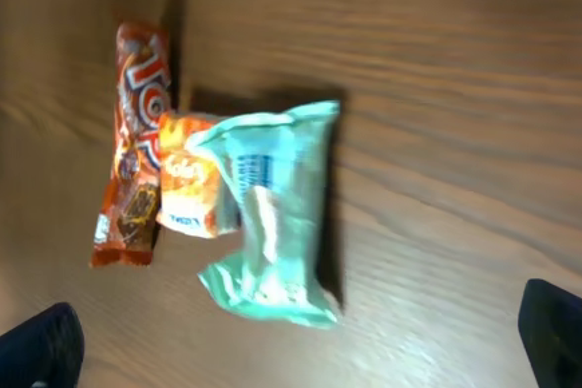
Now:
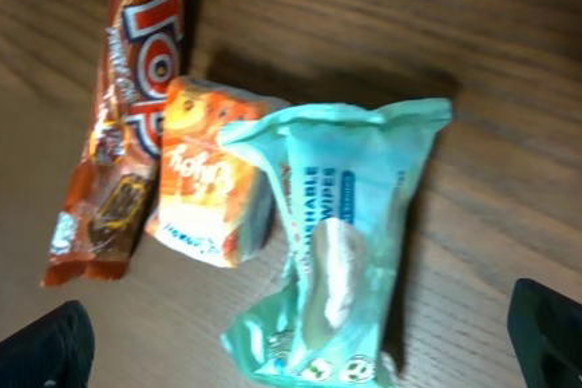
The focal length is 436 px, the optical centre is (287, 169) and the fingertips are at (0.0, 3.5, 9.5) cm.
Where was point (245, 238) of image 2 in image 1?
[221, 217]
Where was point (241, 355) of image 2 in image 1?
[217, 291]
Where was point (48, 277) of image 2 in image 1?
[94, 259]
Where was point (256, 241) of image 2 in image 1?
[230, 220]
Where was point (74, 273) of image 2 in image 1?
[112, 259]
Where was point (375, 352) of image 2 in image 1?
[303, 279]
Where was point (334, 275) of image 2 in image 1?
[266, 227]
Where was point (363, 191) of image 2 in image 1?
[277, 167]
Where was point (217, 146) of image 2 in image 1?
[190, 152]
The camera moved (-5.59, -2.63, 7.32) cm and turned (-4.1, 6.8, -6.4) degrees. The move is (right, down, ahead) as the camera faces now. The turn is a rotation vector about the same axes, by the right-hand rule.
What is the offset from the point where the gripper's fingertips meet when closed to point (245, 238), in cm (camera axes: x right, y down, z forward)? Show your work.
In image 1: (221, 217)
Lens distortion: small
Without the rotation = (221, 217) rotated by (4.1, -6.8, 6.4) degrees = (164, 176)
Shift in x = 164 - 245 = -81 px
Pixels from centre = 164 - 287 = -123 px
Depth = (focal length × move right - pixels from centre × move ahead) / shift = (436 × (-5.59) - (-123) × 7.32) / (-81) = (-2437.24 - (-900.36)) / (-81) = -1536.88 / (-81) = 19.0 cm
Right of the camera = (x - centre x) × depth / focal length = (245 - 287) × 19.0 / 436 = -1.8 cm
Down from the camera = (y - centre y) × depth / focal length = (238 - 169) × 19.0 / 436 = 3.0 cm
Offset = (right, down, depth) - fingertips = (-1.8, 3.0, 19.0) - (0.0, 3.5, 9.5) = (-1.8, -0.5, 9.5) cm
Between the fingers? no
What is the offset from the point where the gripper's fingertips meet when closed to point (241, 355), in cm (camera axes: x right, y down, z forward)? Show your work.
In image 1: (217, 291)
Lens distortion: small
Without the rotation = (217, 291) rotated by (4.1, -6.8, 6.4) degrees = (153, 249)
Shift in y = 249 - 355 = -106 px
Pixels from centre = 249 - 169 = 80 px
Depth = (focal length × move down - pixels from centre × move ahead) / shift = (436 × (-2.63) - 80 × 7.32) / (-106) = (-1146.68 - 585.6) / (-106) = -1732.28 / (-106) = 16.3 cm
Right of the camera = (x - centre x) × depth / focal length = (241 - 287) × 16.3 / 436 = -1.7 cm
Down from the camera = (y - centre y) × depth / focal length = (355 - 169) × 16.3 / 436 = 7.0 cm
Offset = (right, down, depth) - fingertips = (-1.7, 7.0, 16.3) - (0.0, 3.5, 9.5) = (-1.7, 3.5, 6.8) cm
Between the fingers? no
